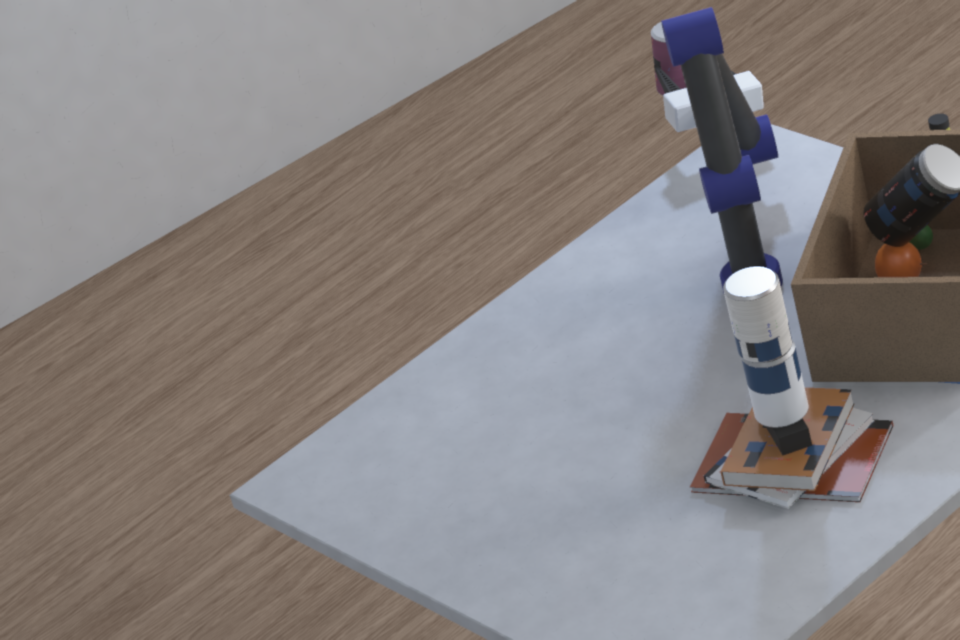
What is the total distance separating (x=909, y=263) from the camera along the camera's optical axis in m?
4.58

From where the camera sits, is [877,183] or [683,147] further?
[683,147]

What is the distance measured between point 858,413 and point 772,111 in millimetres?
2503

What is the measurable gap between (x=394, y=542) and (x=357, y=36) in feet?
9.30

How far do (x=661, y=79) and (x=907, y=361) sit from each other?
809 mm

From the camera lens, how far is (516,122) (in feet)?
23.05

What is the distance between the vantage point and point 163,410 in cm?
642.3

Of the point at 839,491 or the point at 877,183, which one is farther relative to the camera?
the point at 877,183

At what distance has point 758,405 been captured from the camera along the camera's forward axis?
14.061ft

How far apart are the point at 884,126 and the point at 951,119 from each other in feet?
0.46

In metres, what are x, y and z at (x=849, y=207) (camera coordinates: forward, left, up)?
(4.638, -0.538, 0.164)

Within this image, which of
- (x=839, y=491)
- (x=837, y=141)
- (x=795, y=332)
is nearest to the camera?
(x=839, y=491)

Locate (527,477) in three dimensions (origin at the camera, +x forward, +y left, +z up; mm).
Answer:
(4475, -67, -221)

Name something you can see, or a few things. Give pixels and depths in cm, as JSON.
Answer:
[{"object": "can", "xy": [777, 390], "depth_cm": 425.7}]

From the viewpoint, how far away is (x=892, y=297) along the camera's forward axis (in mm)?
4364

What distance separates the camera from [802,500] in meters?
4.29

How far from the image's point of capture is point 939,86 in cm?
673.5

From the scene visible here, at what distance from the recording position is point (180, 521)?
609.7 cm
